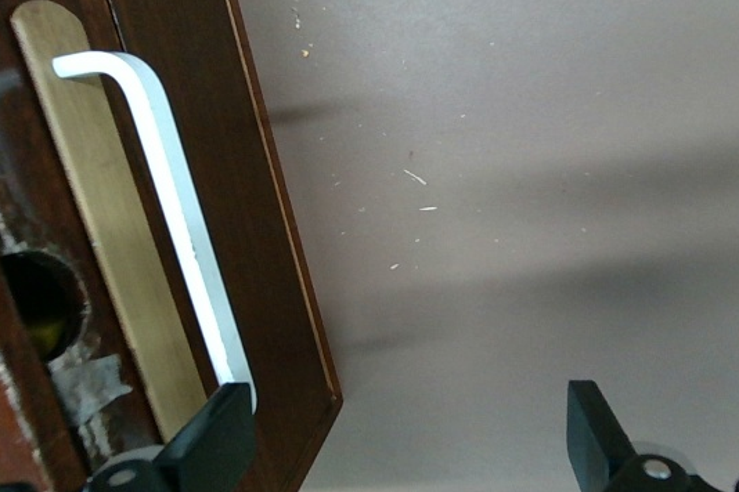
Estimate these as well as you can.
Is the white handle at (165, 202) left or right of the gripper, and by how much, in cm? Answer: Best guess: 9.5 centimetres to the left.
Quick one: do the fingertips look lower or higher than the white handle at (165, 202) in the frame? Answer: The fingertips are lower in the frame.
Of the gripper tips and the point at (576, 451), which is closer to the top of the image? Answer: The gripper tips are closer to the top edge than the point at (576, 451).
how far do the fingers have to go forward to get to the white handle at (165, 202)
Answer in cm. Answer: 4.2 centimetres ahead.
